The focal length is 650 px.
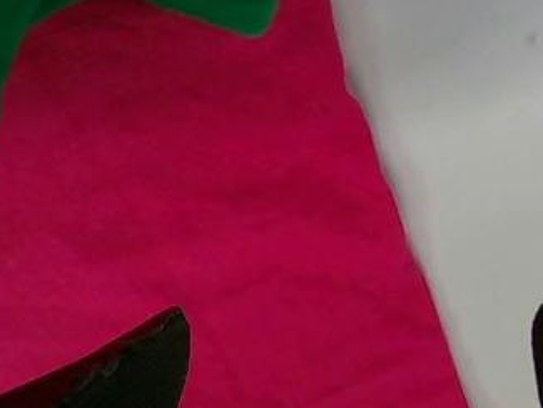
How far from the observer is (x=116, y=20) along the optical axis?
0.552 feet

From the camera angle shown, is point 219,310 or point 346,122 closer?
point 346,122

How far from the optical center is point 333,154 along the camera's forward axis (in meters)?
0.20

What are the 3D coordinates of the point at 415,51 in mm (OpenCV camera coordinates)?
(42, -45, 190)

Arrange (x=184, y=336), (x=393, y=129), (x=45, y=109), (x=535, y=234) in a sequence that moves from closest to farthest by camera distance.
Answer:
(x=184, y=336)
(x=45, y=109)
(x=393, y=129)
(x=535, y=234)

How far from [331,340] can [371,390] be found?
4.1 cm

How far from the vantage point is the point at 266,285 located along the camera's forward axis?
0.23 m

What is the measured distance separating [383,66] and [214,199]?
6.4cm

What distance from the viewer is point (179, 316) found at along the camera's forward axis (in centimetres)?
15.1

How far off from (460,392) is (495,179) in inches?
4.56

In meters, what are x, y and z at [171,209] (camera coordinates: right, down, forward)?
(-0.029, 0.002, 0.202)

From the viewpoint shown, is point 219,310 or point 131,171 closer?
point 131,171

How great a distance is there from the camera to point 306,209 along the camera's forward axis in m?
0.21

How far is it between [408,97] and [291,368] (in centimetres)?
11.7

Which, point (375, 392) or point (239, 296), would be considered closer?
point (239, 296)

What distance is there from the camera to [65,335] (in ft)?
0.73

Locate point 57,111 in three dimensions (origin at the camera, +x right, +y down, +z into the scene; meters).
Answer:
(-0.054, -0.024, 0.179)

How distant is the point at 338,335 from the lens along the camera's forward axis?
0.25m

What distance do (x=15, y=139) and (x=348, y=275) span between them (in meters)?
0.11

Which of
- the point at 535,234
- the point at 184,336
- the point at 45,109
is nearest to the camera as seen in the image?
the point at 184,336

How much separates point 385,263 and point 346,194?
1.41 inches

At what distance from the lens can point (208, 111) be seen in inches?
7.35

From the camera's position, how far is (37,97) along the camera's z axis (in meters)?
0.18
